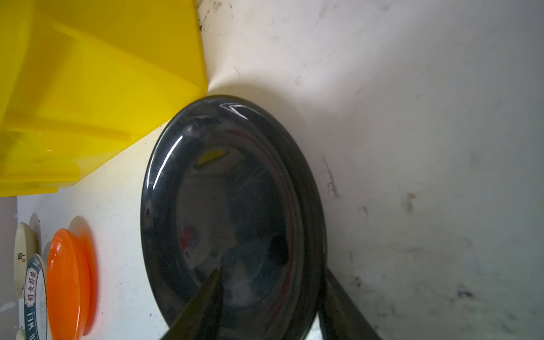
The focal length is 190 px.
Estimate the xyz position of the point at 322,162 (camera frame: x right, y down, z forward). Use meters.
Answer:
(0.026, -0.003, 0.099)

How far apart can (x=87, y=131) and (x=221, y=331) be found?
166 mm

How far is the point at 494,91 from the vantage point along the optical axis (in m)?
0.068

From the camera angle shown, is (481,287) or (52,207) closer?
(481,287)

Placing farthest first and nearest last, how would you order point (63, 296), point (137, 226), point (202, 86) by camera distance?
point (63, 296), point (137, 226), point (202, 86)

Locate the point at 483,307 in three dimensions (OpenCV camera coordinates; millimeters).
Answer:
(75, 45, 69)

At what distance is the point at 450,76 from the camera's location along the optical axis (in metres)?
0.074

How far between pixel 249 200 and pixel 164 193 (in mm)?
78

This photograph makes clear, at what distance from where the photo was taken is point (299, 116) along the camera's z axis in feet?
0.346

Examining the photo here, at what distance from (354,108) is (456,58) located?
38mm

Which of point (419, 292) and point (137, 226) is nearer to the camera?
point (419, 292)

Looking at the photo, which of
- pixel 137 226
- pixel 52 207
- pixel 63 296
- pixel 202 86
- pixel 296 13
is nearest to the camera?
pixel 296 13

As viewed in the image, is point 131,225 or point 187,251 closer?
point 187,251

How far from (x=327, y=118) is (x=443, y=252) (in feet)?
0.230

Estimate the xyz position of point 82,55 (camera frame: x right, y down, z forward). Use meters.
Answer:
(-0.083, -0.047, 0.083)

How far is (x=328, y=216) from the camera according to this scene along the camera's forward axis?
97 mm

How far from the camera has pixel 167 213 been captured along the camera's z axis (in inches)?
5.90

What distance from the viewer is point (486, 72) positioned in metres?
0.069

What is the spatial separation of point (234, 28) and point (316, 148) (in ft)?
0.321

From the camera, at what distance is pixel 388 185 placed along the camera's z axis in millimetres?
84

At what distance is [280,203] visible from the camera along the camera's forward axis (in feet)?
0.333

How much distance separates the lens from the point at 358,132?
0.297ft

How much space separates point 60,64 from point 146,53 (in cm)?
3.5
